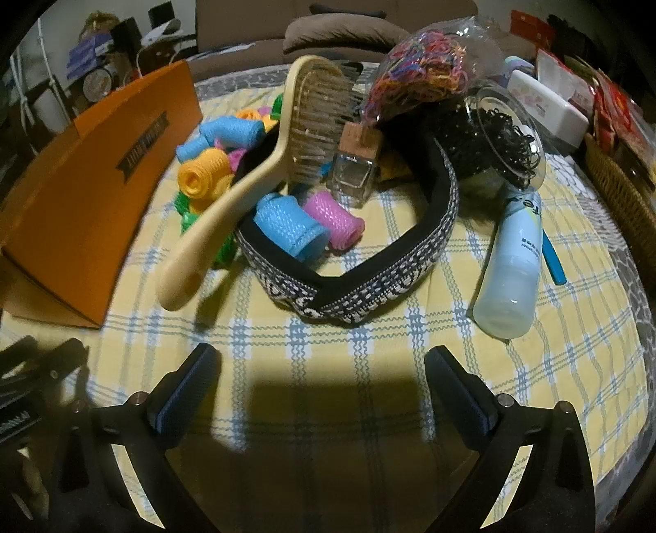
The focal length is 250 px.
From the point at (536, 255) to the white bottle seen at (512, 262) it is 2.4 cm.
The patterned headband seen at (370, 283) lies at roughly 10.0 cm from the camera.
From the point at (447, 446) to the patterned headband seen at (370, 283) it is 8.5 cm.
From where the picture was taken, the checked tablecloth seen at (411, 348) is about 11.1 cm away.
Looking through the camera, the hairbrush seen at (249, 179) is about 11.0 cm away.
